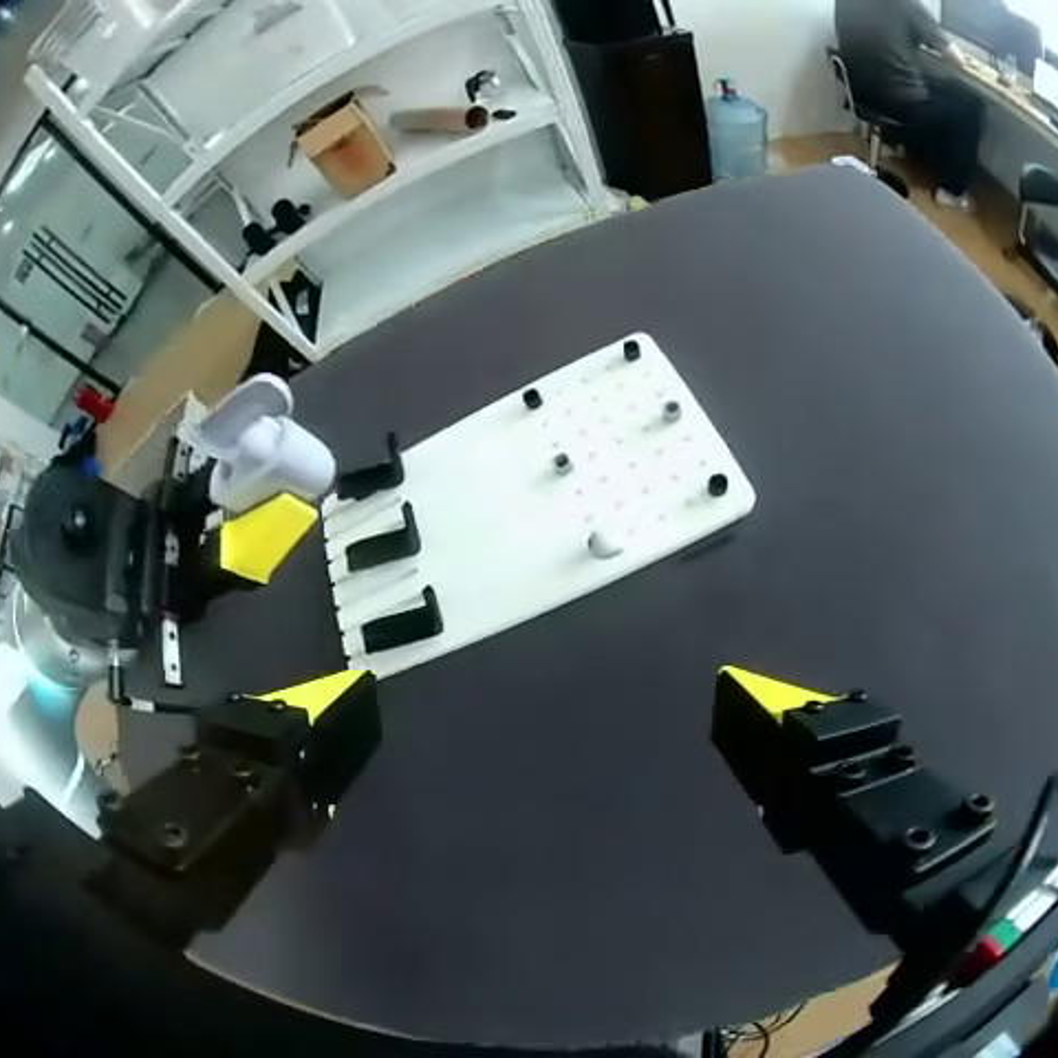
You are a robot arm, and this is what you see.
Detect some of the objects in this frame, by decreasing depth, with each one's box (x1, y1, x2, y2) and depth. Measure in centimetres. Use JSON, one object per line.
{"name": "white metal shelf", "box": [315, 183, 593, 359], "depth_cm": 144.5}
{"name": "white metal shelf", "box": [245, 93, 558, 284], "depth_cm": 97.3}
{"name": "black plastic bracket", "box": [337, 432, 406, 500], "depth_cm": 33.0}
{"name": "white pegboard", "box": [322, 333, 756, 677], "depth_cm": 30.4}
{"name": "black plastic bracket", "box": [346, 503, 421, 573], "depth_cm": 30.1}
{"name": "black plastic bracket", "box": [361, 586, 443, 652], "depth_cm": 27.1}
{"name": "white plastic device", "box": [196, 375, 335, 514], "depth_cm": 13.9}

